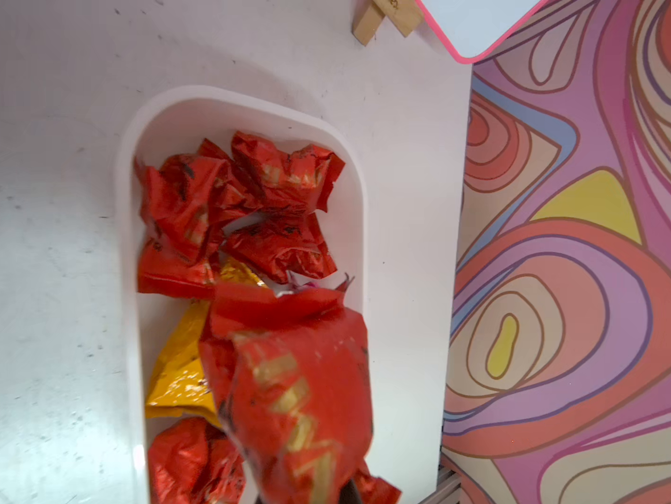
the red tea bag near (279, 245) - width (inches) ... 1.9
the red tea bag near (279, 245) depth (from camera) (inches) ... 8.8
